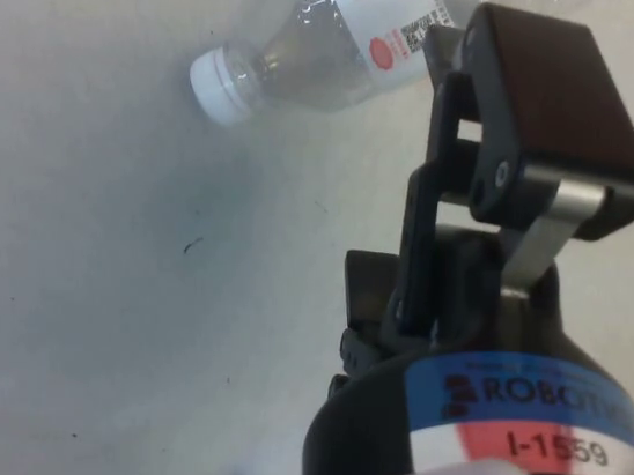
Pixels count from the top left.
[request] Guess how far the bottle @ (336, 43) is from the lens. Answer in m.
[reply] Approximately 0.270 m.
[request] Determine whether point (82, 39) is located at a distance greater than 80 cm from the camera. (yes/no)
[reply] No.
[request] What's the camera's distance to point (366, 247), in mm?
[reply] Approximately 412 mm.
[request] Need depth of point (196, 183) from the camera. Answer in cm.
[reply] Approximately 37.9 cm.
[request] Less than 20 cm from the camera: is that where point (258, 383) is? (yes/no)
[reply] No.
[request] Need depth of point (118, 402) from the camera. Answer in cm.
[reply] Approximately 50.3 cm.
